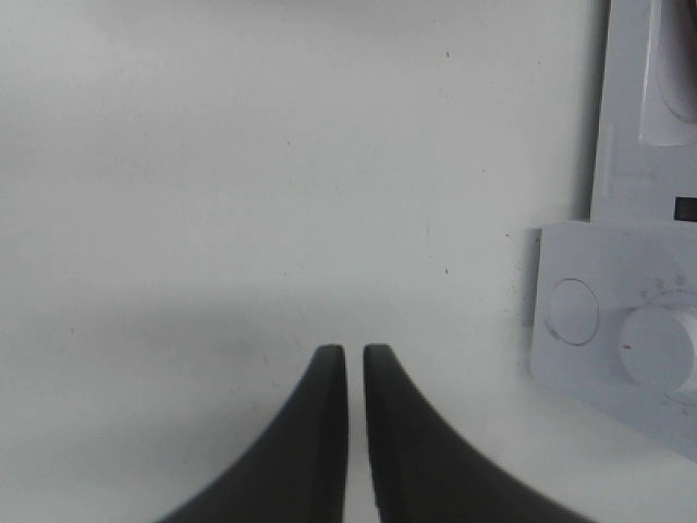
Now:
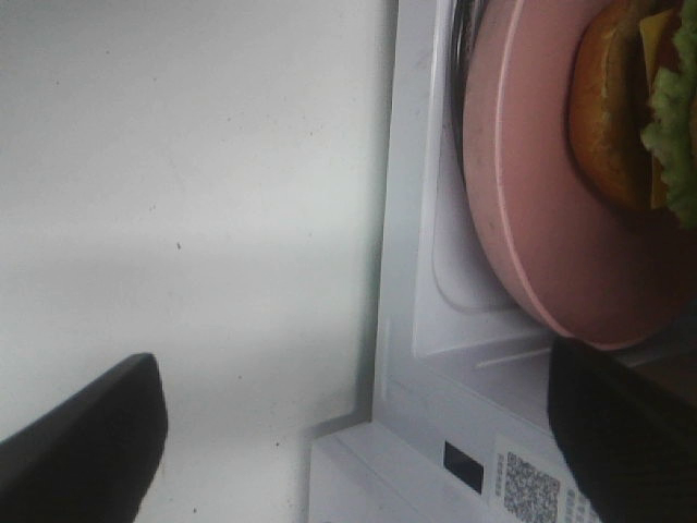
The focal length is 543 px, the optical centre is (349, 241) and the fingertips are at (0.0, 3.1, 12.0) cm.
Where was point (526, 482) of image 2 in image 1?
out of view
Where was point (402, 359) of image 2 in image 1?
[627, 151]
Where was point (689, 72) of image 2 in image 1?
out of view
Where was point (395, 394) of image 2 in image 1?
[619, 185]
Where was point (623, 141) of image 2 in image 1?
out of view
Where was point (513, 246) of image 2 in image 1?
out of view
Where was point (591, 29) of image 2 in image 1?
out of view
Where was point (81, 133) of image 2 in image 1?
out of view
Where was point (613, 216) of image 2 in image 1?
out of view
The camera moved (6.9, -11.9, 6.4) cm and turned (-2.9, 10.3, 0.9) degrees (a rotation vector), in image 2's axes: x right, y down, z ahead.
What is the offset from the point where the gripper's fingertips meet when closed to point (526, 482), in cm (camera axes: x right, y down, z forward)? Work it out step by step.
Same point in image 1: out of view, so can't triangulate
Depth by eye: about 19.5 cm
Right of the camera: about 6.3 cm
Down from the camera: about 8.5 cm
From the fingertips = (right, down, depth) - fingertips = (6.3, 8.5, 19.5) - (0.0, 3.1, 12.0) = (6.3, 5.4, 7.5) cm
Between the fingers? no
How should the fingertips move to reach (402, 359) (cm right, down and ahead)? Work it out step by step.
Same point in image 1: (627, 151)
Lens distortion: small
Without the rotation = (627, 151) rotated by (2.9, -10.3, -0.9) degrees = (513, 126)
Parallax in y = 126 - 359 = -233 px
Pixels from centre = 126 - 241 = -115 px
Depth = (focal length * move down - pixels from centre * move ahead) / parallax = (543 * (-11.9) - (-115) * 6.4) / (-233) = (-6461.7 - (-736)) / (-233) = -5725.7 / (-233) = 24.6 cm
Right of the camera = (x - centre x) * depth / focal length = (402 - 349) * 24.6 / 543 = 2.4 cm
Down from the camera = (y - centre y) * depth / focal length = (359 - 241) * 24.6 / 543 = 5.3 cm
From the fingertips = (right, down, depth) - fingertips = (2.4, 5.3, 24.6) - (0.0, 3.1, 12.0) = (2.4, 2.2, 12.6) cm
Between the fingers? no
